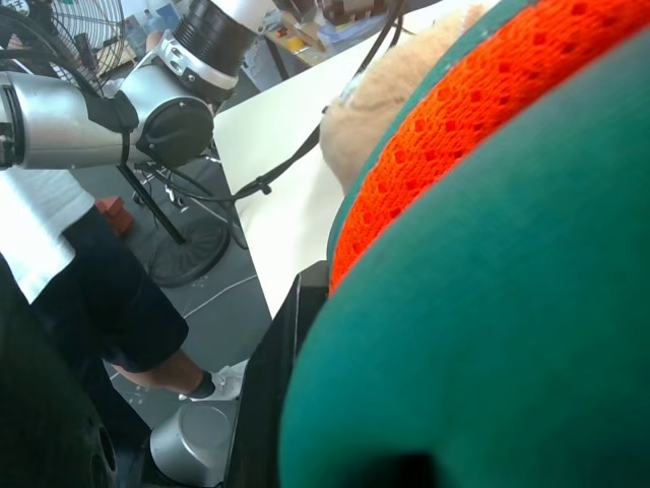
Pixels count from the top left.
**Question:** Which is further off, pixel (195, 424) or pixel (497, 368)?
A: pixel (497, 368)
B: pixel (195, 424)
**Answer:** B

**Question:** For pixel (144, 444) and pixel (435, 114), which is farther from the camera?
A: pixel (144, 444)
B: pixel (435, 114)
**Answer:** A

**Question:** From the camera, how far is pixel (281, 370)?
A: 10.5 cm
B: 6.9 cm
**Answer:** B

